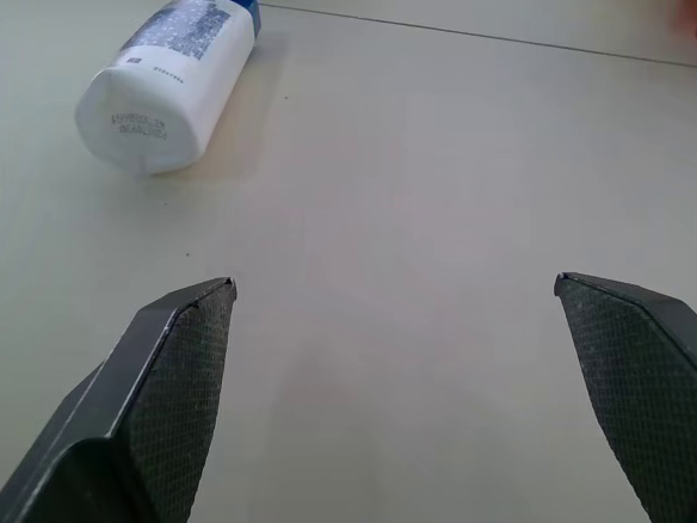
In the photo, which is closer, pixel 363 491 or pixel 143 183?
pixel 363 491

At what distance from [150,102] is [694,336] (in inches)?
6.68

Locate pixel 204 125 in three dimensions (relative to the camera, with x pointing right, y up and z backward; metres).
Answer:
(-0.055, 0.052, -0.181)

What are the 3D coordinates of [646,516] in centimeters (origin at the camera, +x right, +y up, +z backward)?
(5.0, -4.3, -7.7)

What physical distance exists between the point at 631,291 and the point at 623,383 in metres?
0.015

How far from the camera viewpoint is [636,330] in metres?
0.073

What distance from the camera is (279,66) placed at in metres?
0.244

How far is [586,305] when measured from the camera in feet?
0.293

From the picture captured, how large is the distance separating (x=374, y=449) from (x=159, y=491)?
5.7 centimetres

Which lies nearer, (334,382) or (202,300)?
(202,300)

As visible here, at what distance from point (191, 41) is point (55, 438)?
6.81 inches

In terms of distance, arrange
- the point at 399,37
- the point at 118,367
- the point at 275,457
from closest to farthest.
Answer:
the point at 118,367 → the point at 275,457 → the point at 399,37

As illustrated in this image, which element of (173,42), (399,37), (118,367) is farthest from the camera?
(399,37)

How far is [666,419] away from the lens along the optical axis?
6.5cm

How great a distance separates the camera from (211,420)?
0.082 metres

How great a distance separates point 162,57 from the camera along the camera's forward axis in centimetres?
17.3

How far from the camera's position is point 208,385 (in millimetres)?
82

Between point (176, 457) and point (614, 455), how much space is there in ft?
0.246

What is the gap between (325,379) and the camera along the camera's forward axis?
12.0 cm

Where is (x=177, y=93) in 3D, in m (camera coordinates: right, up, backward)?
(-0.061, 0.060, -0.169)

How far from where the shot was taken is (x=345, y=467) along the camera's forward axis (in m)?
0.104

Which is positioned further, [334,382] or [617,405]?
[334,382]

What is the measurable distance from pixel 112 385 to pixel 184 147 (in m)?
0.136
